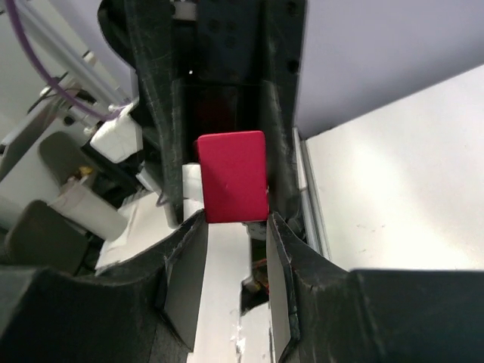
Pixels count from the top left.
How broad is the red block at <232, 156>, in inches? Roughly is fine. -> 1in wide.
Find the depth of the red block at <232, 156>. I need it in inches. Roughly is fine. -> Roughly 5in.
